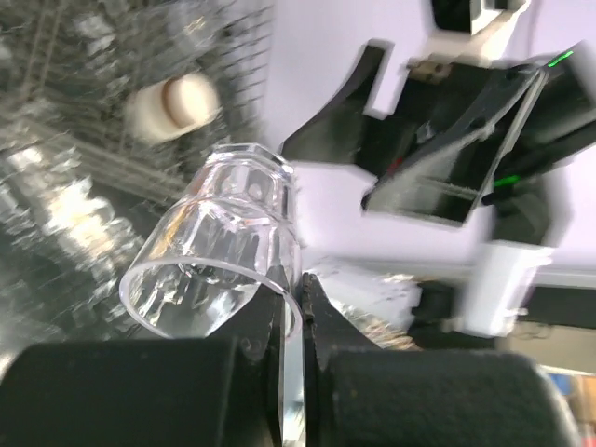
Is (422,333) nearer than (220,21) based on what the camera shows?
Yes

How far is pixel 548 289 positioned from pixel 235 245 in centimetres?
84.0

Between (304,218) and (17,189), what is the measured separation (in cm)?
63.8

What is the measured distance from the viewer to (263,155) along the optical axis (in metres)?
0.15

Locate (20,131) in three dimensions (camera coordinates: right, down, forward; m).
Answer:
(-0.297, -0.101, 0.382)

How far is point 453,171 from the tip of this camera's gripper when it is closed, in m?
0.14

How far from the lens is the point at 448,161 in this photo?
0.22 metres

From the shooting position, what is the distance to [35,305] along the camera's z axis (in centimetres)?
39.5

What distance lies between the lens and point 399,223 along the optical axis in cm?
83.5

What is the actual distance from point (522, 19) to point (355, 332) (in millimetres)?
652

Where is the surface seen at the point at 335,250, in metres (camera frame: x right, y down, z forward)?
(0.096, 0.061, 0.962)

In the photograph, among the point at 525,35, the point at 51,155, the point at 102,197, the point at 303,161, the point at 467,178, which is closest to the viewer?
the point at 467,178

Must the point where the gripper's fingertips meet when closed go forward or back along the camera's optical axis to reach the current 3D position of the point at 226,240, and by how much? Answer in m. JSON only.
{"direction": "back", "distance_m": 0.037}

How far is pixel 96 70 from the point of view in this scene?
1.502 ft

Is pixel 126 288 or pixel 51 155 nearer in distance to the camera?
pixel 126 288

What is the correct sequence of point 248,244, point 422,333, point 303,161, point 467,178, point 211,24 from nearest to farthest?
point 248,244 → point 467,178 → point 303,161 → point 422,333 → point 211,24

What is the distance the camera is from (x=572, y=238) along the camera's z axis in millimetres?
703

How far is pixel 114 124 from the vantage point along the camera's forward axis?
0.48 meters

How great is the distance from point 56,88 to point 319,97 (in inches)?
17.89

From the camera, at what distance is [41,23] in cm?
40.0

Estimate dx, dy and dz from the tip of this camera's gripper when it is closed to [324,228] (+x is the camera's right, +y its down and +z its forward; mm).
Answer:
(66, -15, 781)

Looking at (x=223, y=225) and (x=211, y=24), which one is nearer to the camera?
(x=223, y=225)

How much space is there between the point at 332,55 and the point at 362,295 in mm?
436

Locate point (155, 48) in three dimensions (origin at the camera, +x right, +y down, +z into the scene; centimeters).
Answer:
(-21.6, -26.7, 53.8)

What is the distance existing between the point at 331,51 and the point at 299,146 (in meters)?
0.47

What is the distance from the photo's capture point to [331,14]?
0.62m

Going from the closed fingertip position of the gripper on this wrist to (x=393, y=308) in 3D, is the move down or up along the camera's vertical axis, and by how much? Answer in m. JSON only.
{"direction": "down", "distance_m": 0.101}
